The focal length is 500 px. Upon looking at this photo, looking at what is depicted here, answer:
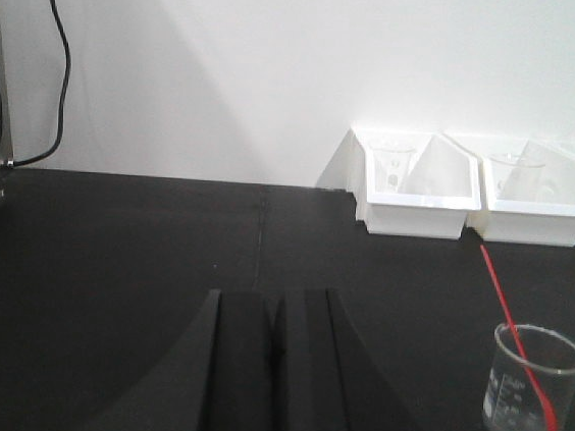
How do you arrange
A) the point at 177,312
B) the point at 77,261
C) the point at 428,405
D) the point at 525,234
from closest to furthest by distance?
1. the point at 428,405
2. the point at 177,312
3. the point at 77,261
4. the point at 525,234

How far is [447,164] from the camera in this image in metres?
0.793

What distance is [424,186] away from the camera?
84.7 cm

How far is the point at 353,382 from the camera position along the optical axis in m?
0.085

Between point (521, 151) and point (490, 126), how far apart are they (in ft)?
0.217

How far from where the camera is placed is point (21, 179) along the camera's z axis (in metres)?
0.839

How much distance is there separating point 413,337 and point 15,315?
37.7 cm

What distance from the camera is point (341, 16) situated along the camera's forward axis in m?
0.820

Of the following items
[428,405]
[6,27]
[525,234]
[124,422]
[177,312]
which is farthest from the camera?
[6,27]

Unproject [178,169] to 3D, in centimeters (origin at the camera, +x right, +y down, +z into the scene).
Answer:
(-19.8, -8.4, 91.1)

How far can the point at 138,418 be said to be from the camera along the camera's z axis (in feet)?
0.235

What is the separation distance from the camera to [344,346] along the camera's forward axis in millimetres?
95

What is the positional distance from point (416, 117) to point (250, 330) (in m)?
0.838

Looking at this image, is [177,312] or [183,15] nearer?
[177,312]

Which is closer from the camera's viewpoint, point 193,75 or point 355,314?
point 355,314

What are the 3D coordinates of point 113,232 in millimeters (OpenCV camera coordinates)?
(-231, 23, 666)

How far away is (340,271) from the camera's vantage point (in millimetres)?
607

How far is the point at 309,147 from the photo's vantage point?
35.34 inches

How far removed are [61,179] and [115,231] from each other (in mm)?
253

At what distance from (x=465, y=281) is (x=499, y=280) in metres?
0.044

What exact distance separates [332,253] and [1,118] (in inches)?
20.24

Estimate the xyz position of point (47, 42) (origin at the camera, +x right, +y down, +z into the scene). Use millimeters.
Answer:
(-403, -291, 829)

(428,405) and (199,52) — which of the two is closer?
(428,405)
